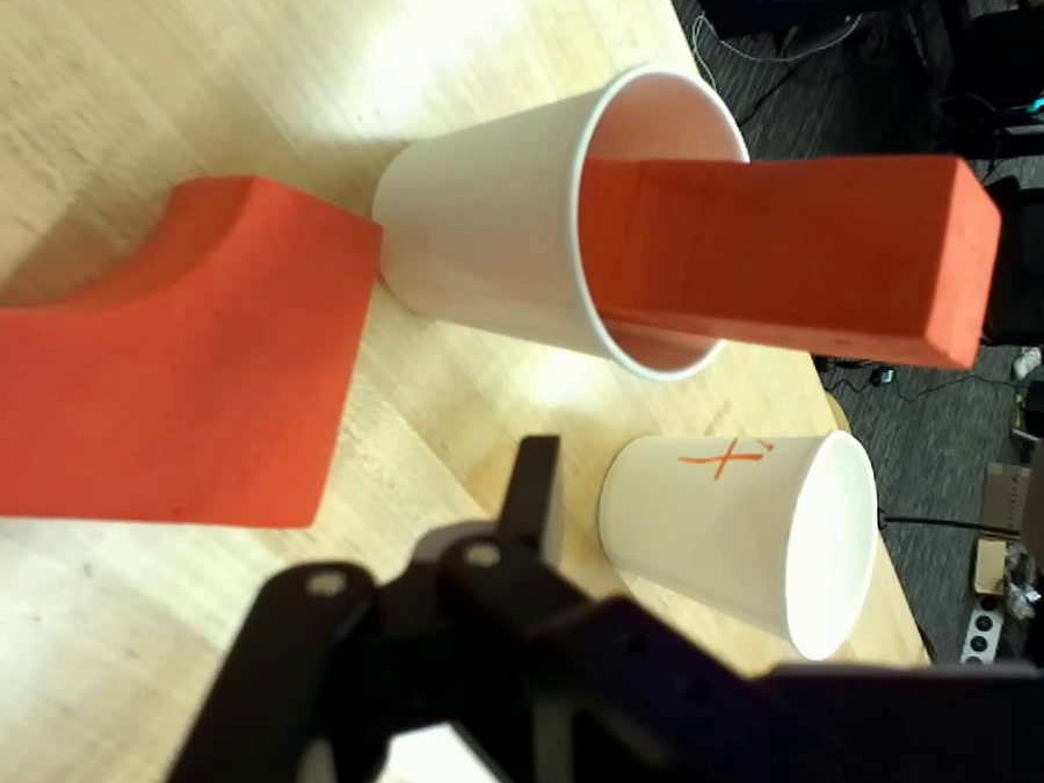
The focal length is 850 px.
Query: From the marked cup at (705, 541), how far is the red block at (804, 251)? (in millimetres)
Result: 155
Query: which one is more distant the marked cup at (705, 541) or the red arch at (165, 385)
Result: marked cup
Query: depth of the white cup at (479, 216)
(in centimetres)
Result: 21.2
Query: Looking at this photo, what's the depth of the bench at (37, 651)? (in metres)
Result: 0.191
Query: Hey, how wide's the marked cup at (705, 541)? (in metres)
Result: 0.067
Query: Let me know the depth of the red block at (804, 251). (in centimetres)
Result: 17.9
